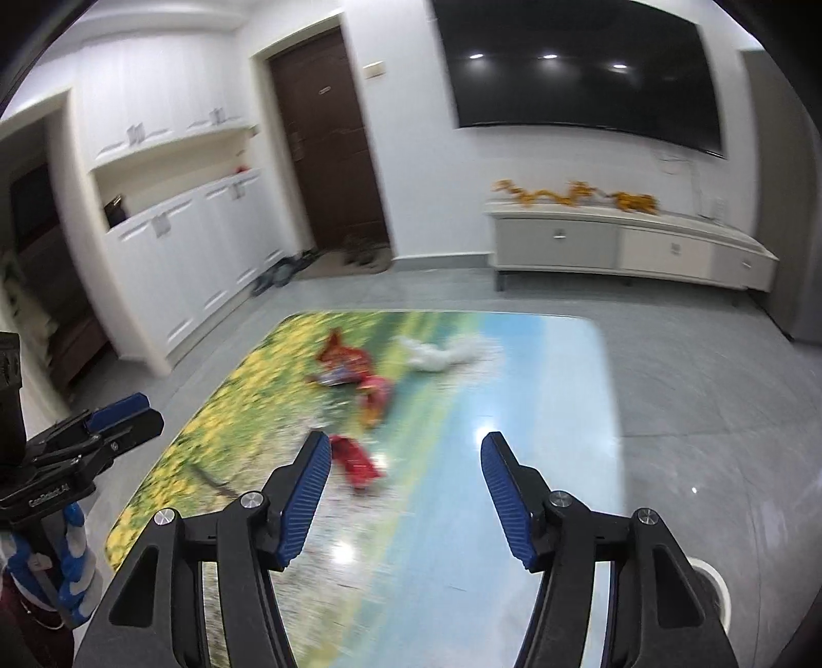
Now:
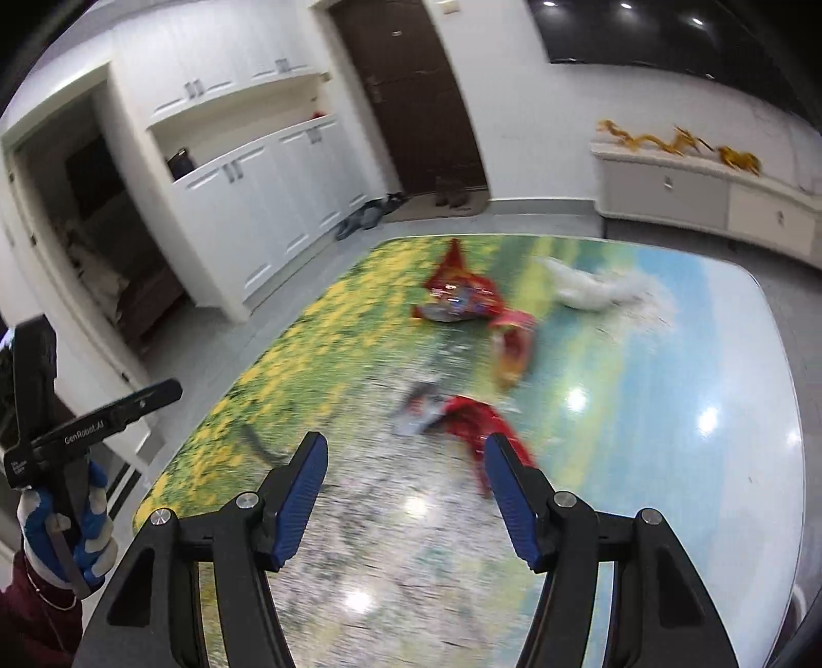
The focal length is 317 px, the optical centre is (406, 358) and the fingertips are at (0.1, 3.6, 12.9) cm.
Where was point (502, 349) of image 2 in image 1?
[366, 404]
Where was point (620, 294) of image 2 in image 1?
[458, 357]
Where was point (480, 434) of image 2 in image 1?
[350, 458]
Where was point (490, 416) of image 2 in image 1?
[357, 447]
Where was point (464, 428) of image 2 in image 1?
[341, 455]
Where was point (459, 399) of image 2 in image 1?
[338, 437]
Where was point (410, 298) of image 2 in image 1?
[308, 366]
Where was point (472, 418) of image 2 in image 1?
[346, 448]
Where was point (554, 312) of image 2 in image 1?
[406, 374]
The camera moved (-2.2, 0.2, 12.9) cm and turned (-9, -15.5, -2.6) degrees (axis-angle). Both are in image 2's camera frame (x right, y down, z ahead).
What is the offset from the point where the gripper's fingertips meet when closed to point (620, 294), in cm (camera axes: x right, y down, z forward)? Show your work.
In image 1: (458, 357)
Lens distortion: too large to triangulate
Depth: about 23.5 cm
Right of the camera: about 19.4 cm
Down from the camera: about -5.8 cm
Offset = (right, down, depth) - fingertips = (19.4, -5.8, 23.5) - (0.1, 3.6, 12.9) = (19.3, -9.4, 10.6) cm
Between the fingers? no
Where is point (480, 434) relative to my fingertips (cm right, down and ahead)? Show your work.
In image 1: (350, 458)
Lens distortion: too large to triangulate
Depth: about 18.4 cm
Right of the camera: about 4.5 cm
Down from the camera: about 4.6 cm
Offset = (right, down, depth) - fingertips = (4.5, 4.6, 18.4) - (0.1, 3.6, 12.9) = (4.4, 1.0, 5.5) cm
Between the fingers? no
